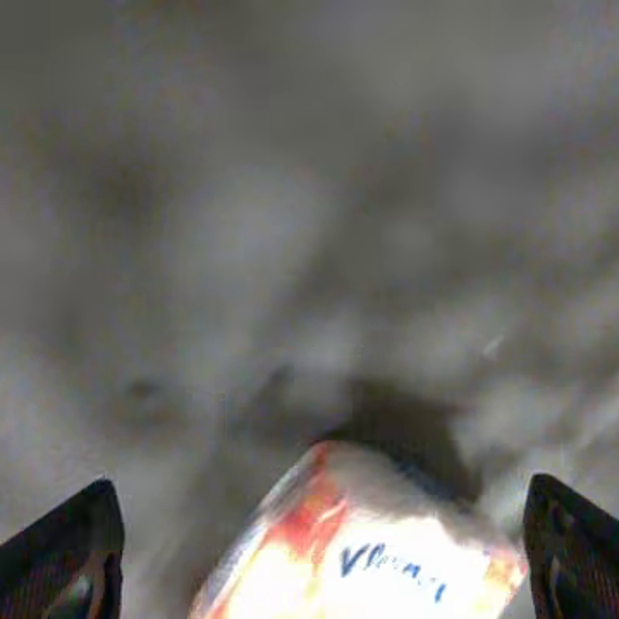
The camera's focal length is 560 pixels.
Should the gripper go up or down in the onboard camera view so it's aimed squarely at the orange-white packet located at <360, 551>? Return JSON. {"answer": "down"}
Is the orange-white packet located at <360, 551> beyond where the jaws end up after a 3 cm advance along their pointing direction? Return JSON. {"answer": false}
